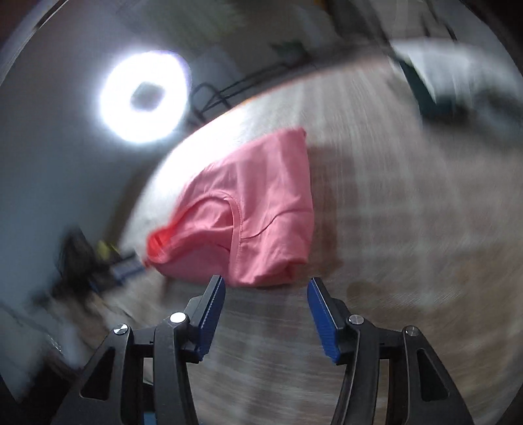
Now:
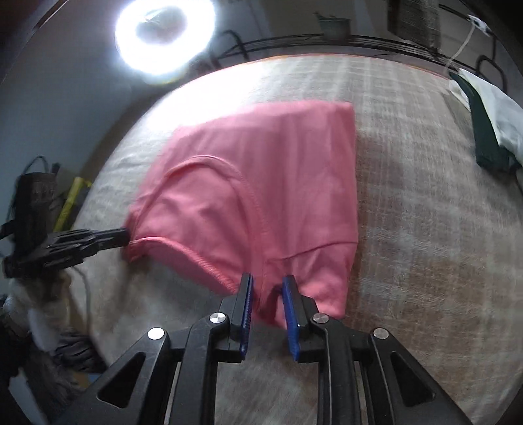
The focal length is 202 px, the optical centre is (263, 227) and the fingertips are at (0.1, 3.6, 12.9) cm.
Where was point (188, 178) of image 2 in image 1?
[200, 210]
